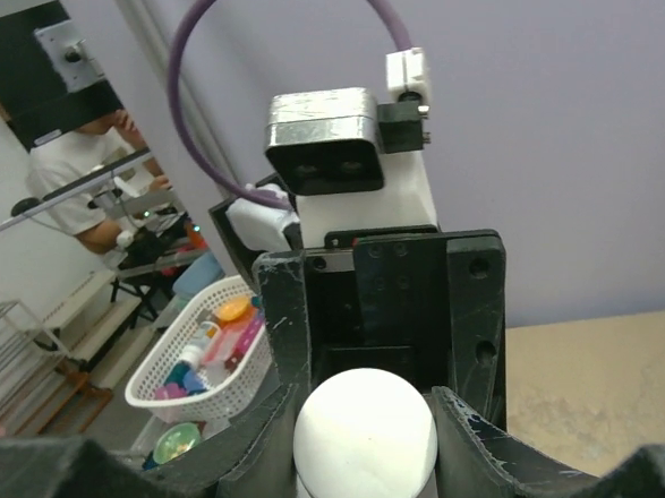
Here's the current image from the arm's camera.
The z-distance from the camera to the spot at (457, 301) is 7 inches.
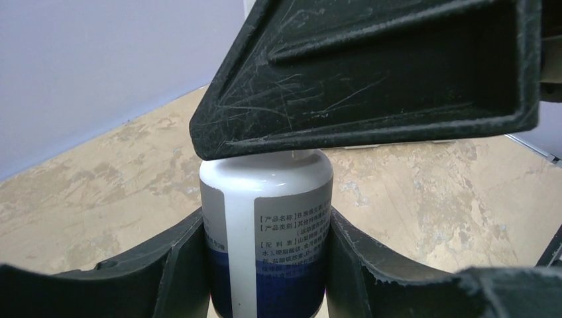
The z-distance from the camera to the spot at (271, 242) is 4 inches.
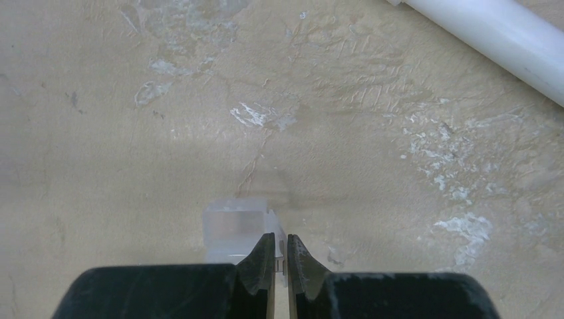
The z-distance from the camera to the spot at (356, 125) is 7 inches.
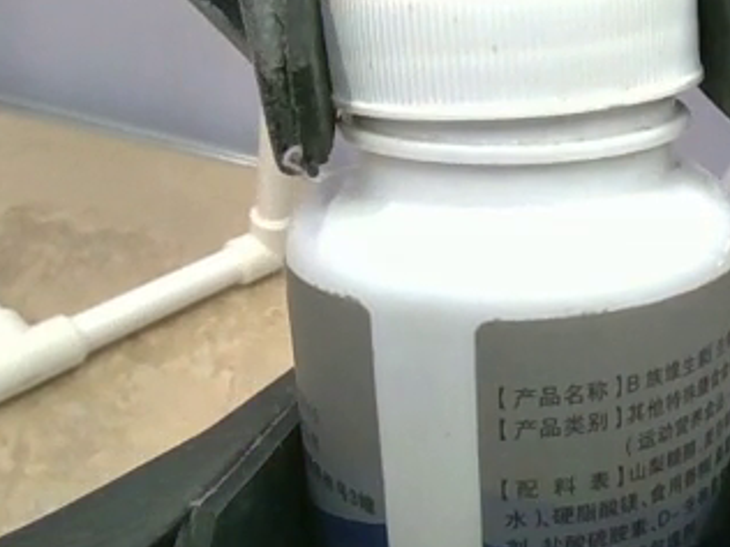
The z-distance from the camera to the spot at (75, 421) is 26 inches.
